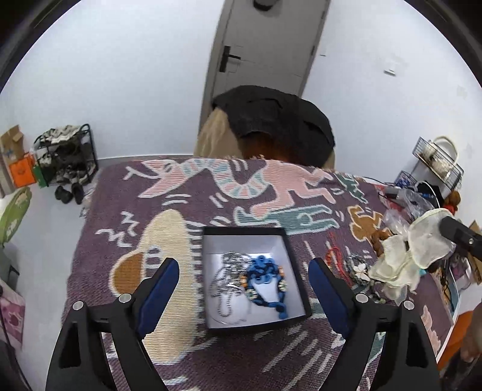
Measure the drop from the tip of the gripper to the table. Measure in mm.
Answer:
108mm
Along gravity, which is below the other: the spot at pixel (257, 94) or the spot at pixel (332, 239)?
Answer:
the spot at pixel (332, 239)
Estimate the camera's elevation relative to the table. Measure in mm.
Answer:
222mm
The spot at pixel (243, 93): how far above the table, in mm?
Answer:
128mm
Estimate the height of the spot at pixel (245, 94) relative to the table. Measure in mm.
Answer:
124mm
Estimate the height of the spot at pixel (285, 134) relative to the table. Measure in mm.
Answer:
21mm
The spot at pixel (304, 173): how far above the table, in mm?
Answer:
17mm
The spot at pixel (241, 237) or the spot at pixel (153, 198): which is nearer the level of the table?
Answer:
the spot at pixel (153, 198)
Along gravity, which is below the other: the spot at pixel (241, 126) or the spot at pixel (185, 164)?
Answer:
the spot at pixel (185, 164)
